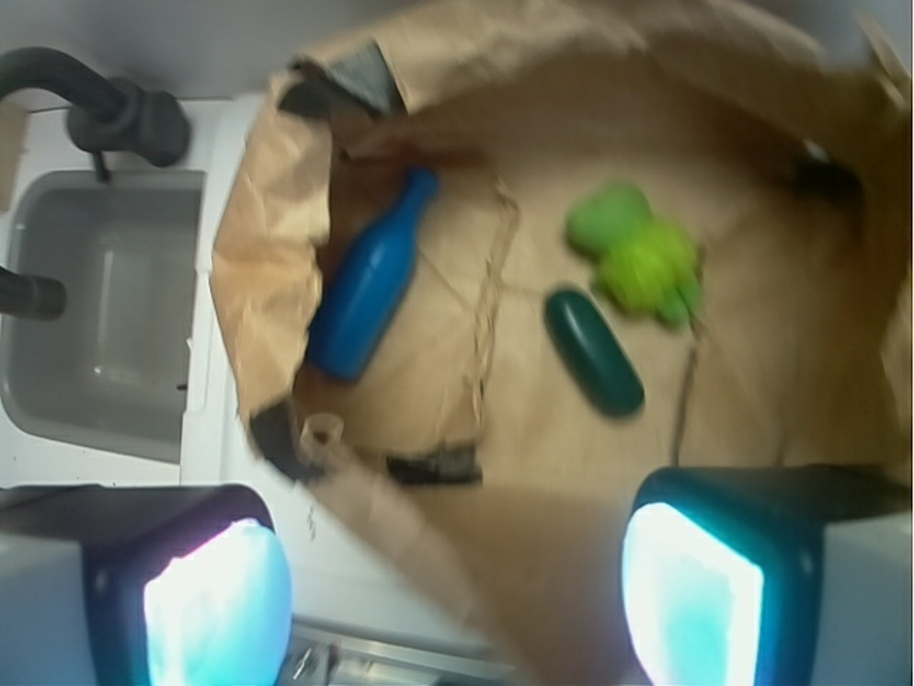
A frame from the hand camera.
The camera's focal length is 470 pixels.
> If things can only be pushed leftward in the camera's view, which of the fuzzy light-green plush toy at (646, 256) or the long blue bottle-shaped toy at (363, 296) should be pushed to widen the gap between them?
the long blue bottle-shaped toy
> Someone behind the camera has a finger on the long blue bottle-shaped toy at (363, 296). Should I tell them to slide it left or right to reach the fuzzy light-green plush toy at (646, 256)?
right
